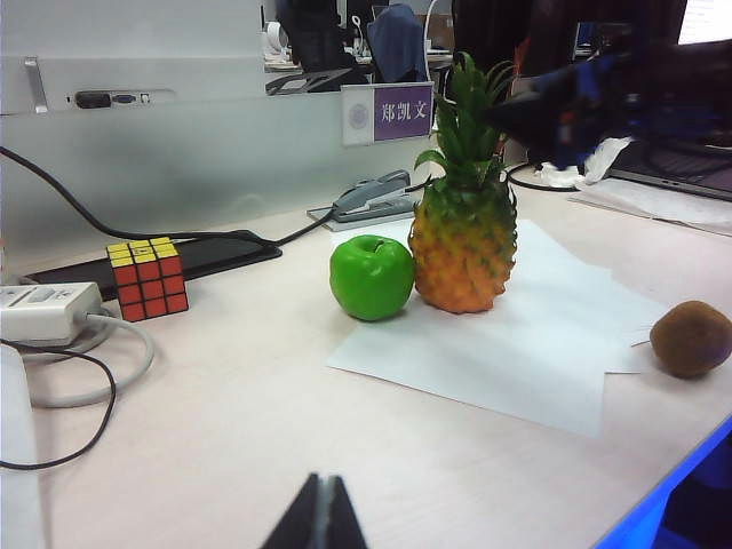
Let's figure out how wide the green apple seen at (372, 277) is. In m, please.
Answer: 0.076 m.
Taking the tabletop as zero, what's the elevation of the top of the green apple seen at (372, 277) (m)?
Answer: 0.067 m.
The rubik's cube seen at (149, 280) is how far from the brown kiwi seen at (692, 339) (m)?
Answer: 0.451 m.
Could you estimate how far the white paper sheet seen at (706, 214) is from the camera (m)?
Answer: 0.748 m.
